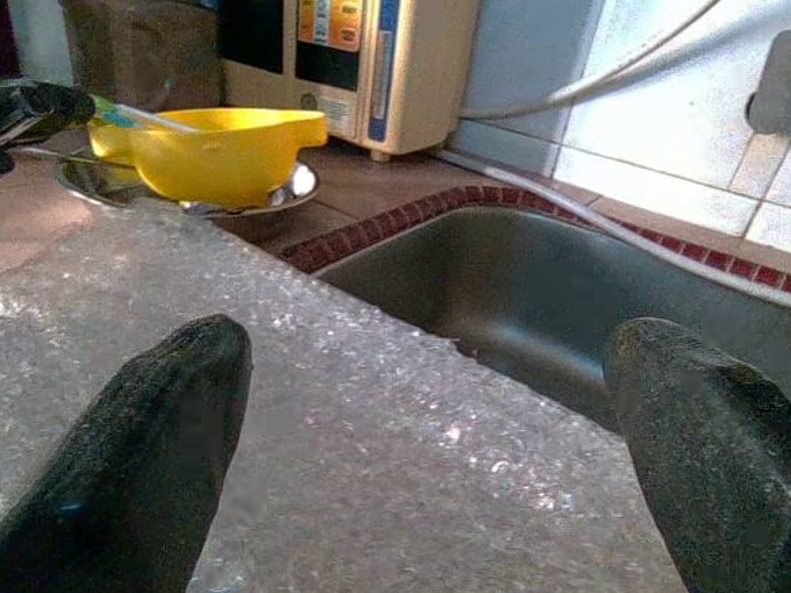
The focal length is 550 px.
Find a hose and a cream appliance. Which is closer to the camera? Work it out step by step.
Hose: pixel (590, 85), depth ≈ 52.1 cm
Cream appliance: pixel (380, 64), depth ≈ 45.8 cm
Compare the depths: 45.8 < 52.1
Closer: cream appliance
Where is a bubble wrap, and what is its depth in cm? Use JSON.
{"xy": [417, 503], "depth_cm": 15.1}
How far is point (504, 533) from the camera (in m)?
0.14
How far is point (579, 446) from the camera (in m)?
0.17
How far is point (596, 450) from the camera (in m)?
0.17
